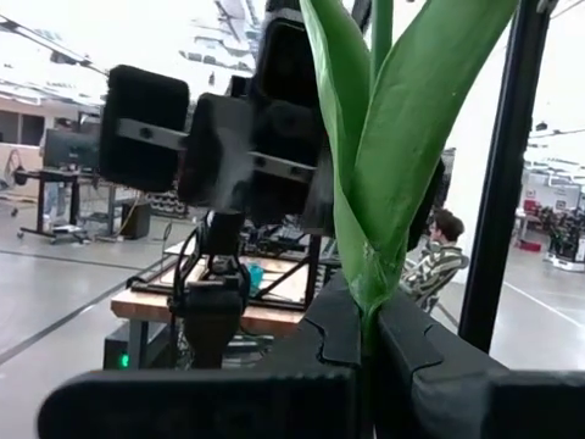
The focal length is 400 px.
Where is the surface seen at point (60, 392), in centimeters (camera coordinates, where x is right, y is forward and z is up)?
(-2.1, 3.7, -1.6)

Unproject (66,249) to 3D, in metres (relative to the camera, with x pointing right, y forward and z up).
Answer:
(-2.625, 4.825, -0.350)

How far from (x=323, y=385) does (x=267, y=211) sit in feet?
0.650

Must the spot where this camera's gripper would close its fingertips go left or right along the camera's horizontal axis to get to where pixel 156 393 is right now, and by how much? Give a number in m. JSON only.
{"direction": "left", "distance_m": 0.032}

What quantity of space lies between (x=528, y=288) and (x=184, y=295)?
5.506 meters

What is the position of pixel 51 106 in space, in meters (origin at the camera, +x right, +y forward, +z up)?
(-2.957, 5.124, 1.392)

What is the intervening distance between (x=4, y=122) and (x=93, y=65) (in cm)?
155.1

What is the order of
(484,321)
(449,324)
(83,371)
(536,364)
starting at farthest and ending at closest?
1. (449,324)
2. (536,364)
3. (83,371)
4. (484,321)

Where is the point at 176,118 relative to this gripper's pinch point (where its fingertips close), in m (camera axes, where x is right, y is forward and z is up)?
(-0.082, 0.111, 0.074)

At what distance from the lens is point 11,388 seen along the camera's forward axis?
7.462 feet

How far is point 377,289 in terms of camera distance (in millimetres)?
87

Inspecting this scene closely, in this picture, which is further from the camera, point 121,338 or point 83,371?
point 83,371

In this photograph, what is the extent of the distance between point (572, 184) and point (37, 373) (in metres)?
6.193

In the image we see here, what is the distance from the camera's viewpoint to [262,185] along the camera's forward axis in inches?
8.86

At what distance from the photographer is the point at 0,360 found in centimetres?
251.9

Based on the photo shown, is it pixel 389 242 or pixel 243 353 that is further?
pixel 243 353

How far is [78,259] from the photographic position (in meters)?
4.523

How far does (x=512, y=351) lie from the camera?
326.2 centimetres

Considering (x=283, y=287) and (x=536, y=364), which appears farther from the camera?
(x=536, y=364)

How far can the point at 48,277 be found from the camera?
397.1 centimetres

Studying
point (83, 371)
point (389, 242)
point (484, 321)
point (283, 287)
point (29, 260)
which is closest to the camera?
point (389, 242)

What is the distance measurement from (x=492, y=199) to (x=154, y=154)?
16.62 inches

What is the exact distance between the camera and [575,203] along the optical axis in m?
5.131

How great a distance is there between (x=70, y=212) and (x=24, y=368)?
306.6 centimetres

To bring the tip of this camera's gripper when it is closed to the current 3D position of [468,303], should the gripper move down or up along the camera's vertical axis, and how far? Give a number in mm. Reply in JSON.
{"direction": "down", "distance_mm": 90}

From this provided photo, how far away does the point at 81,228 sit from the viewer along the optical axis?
507.5 centimetres

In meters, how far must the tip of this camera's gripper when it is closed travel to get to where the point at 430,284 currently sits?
2.835
